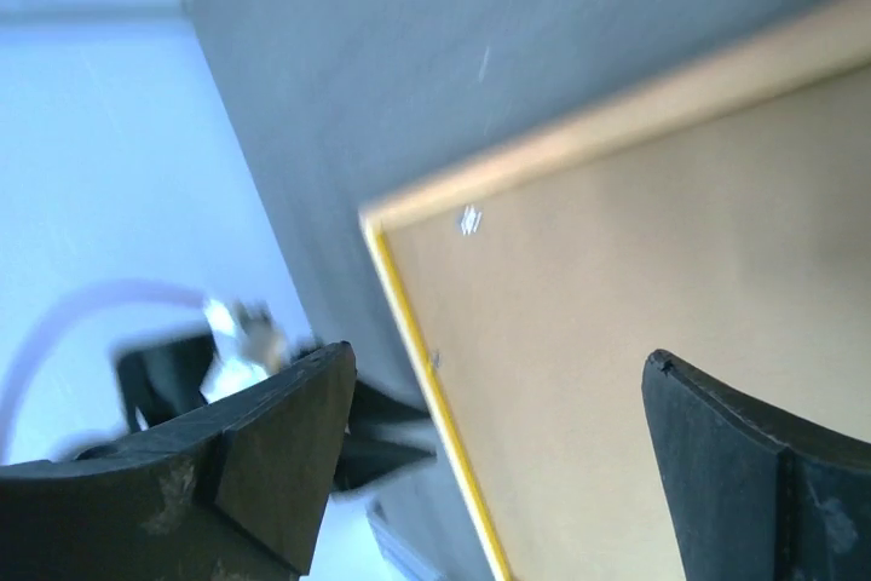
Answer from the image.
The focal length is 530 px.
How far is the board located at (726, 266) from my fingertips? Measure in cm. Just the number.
10

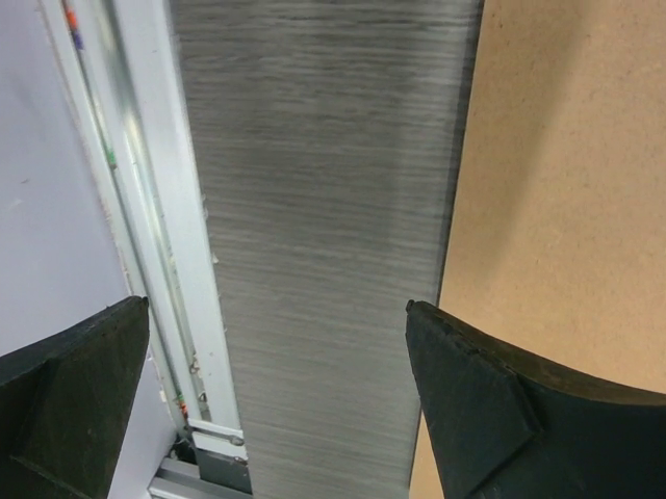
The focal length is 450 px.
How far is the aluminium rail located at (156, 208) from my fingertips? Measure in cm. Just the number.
9

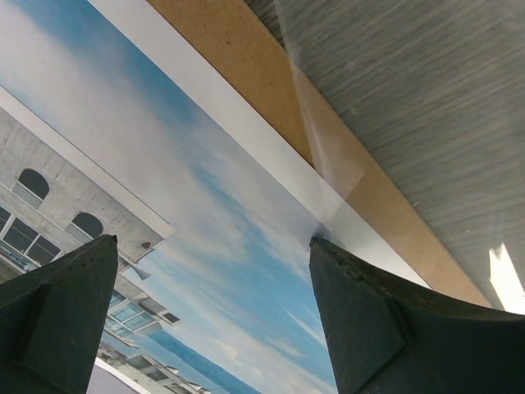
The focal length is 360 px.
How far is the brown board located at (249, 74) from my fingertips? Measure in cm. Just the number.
7

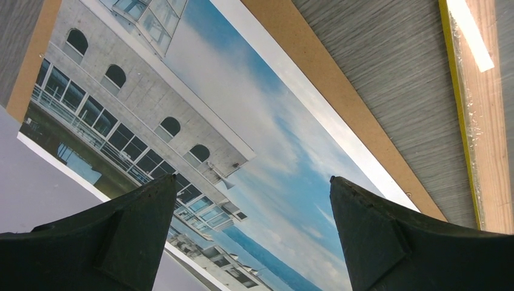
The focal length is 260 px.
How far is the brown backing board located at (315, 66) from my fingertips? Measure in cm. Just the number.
8

